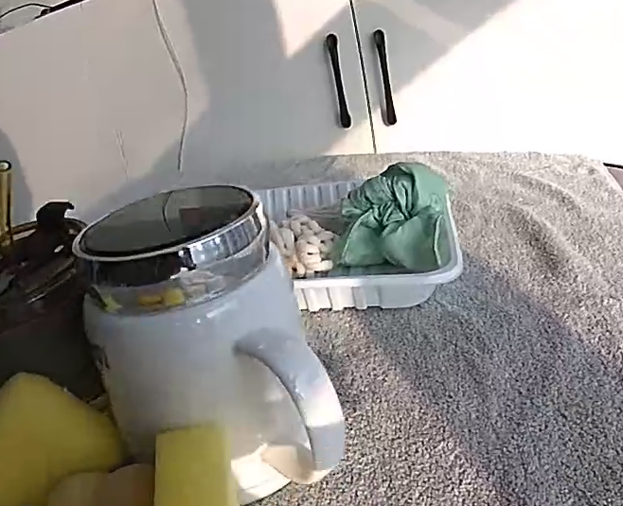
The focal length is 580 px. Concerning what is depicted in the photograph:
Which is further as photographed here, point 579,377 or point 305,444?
point 579,377

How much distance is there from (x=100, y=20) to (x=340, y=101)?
0.370m

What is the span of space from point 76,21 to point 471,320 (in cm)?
74.3

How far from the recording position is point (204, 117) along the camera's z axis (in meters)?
0.826

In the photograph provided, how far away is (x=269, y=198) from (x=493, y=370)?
28.8cm

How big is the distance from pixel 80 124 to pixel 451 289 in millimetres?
701

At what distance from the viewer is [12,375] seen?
0.221 metres

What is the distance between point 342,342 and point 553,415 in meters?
0.131

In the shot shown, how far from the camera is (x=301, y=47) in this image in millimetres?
757

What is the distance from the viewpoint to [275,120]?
0.810 metres

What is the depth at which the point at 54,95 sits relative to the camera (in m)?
0.847

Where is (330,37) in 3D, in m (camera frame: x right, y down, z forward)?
(0.032, -0.292, 0.742)

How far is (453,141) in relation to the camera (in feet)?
2.527

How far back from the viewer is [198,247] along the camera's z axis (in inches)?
7.55

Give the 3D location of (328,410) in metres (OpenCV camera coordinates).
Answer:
(0.006, 0.053, 0.189)

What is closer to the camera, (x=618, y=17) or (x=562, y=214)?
(x=562, y=214)

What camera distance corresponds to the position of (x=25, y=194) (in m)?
0.937

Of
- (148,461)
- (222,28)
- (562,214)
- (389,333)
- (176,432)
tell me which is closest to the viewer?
(176,432)

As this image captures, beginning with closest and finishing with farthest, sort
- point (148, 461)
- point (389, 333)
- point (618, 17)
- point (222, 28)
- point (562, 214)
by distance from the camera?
point (148, 461)
point (389, 333)
point (562, 214)
point (618, 17)
point (222, 28)

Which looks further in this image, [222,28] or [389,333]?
[222,28]

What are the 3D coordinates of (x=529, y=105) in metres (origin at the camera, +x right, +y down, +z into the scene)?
(0.289, -0.209, 0.724)

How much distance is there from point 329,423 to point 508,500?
89 millimetres

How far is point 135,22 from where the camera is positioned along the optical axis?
0.777 m
